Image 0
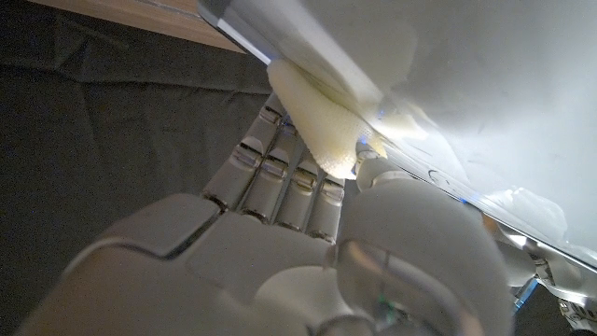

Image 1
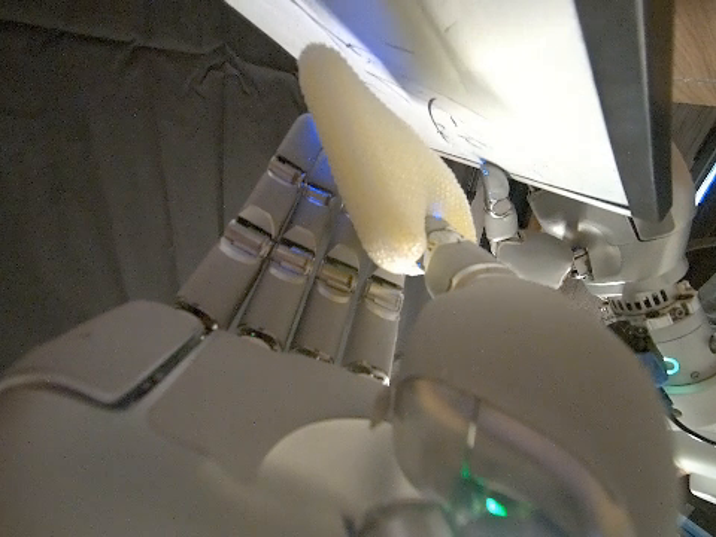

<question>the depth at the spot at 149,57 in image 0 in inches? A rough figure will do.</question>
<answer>Roughly 16 inches.</answer>
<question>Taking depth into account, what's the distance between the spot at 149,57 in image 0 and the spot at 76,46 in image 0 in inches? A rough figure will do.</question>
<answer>Roughly 4 inches.</answer>
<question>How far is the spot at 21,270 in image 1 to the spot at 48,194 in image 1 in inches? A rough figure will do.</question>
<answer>Roughly 5 inches.</answer>
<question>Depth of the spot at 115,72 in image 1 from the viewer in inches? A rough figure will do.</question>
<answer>Roughly 17 inches.</answer>
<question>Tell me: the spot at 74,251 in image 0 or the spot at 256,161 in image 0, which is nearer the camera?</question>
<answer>The spot at 256,161 in image 0.</answer>
